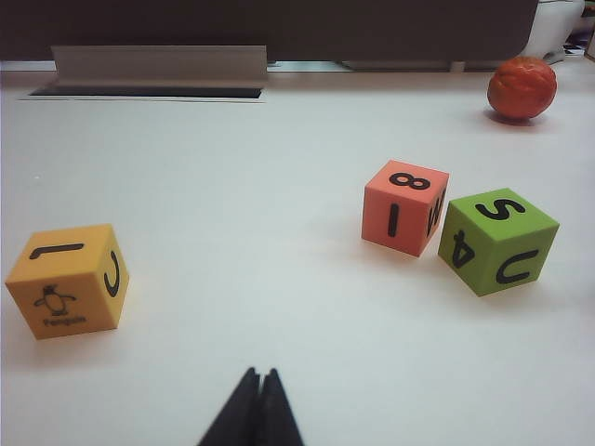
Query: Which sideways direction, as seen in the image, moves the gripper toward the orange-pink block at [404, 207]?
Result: Right.
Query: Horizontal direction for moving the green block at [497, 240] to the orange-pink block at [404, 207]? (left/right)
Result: Left.
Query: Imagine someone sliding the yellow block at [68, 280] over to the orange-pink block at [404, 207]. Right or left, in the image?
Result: Right.
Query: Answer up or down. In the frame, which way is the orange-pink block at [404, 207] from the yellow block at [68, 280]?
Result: Up.
